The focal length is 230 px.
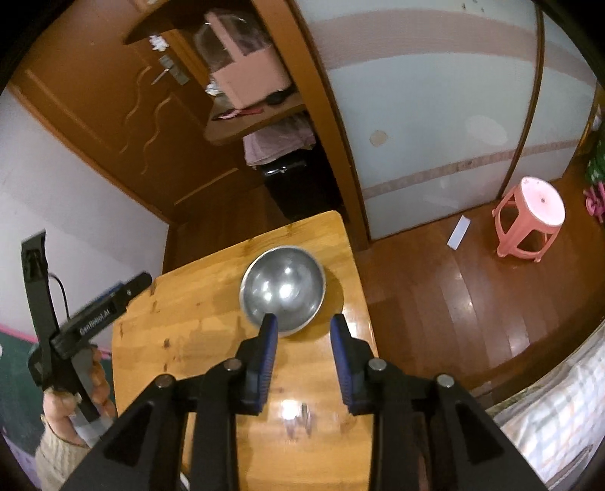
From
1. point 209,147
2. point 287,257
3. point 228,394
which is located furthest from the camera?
point 209,147

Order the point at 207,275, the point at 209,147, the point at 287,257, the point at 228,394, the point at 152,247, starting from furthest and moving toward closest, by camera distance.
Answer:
the point at 152,247 > the point at 209,147 > the point at 207,275 > the point at 287,257 > the point at 228,394

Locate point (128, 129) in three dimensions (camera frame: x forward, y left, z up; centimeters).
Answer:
(79.9, 91.0, 68.4)

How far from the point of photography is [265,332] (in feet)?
0.35

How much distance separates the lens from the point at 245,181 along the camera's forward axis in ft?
4.46

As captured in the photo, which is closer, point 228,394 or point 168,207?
point 228,394

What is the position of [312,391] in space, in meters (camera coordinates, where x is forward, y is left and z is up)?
(0.262, -0.012, -0.167)

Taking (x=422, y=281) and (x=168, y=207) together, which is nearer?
(x=422, y=281)

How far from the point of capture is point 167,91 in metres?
0.71

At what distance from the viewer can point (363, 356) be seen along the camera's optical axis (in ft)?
0.29

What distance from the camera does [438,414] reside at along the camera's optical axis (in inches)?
2.18

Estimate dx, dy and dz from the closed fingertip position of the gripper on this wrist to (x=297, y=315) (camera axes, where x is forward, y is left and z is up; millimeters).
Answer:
(136, 8, -28)

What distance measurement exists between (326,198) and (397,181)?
0.38m

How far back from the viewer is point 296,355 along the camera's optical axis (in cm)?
28.8

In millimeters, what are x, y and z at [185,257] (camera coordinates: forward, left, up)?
(1429, 797, 18)

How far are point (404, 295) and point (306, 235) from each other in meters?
0.70

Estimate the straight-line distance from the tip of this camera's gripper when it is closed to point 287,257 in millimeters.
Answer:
165

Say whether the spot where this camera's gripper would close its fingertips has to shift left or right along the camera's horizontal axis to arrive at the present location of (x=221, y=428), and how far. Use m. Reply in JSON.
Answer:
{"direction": "left", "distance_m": 0.025}

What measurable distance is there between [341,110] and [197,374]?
23.74 inches

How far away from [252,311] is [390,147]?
557 millimetres

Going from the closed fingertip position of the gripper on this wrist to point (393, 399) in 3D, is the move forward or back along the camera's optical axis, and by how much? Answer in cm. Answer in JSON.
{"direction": "back", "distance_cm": 6.8}

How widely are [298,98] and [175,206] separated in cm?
128.1

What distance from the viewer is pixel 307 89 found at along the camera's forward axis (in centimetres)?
36.4

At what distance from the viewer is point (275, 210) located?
50.92 inches

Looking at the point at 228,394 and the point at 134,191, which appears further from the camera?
the point at 134,191

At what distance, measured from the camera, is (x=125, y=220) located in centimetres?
111.4

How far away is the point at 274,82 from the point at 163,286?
0.57m
